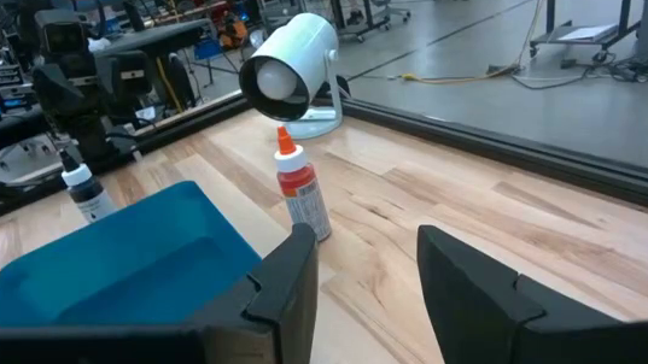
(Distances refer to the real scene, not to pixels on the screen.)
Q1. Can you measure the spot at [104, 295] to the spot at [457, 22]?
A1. A straight line from the spot at [104, 295] to the spot at [457, 22] would be 4302 millimeters long.

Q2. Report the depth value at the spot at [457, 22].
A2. In camera coordinates, the spot at [457, 22] has a depth of 3977 millimeters.

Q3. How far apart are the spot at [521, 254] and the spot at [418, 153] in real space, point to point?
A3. From the spot at [521, 254] to the spot at [418, 153] it is 207 millimeters.

